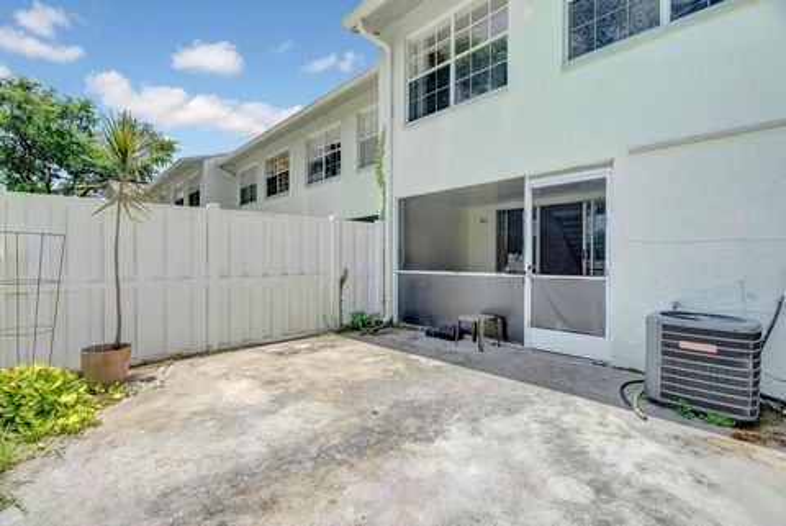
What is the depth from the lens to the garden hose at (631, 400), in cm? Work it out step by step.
Opposite edges: (637, 379), (642, 420)
Actual size parallel to the image plane ~ 40.2 cm
Apparent size = sqrt((642 - 637)**2 + (420 - 379)**2) = 41 px
Focal length ~ 380 px
Depth = focal length * actual size / apparent size = 380 * 40.2 / 41 = 372.6 cm
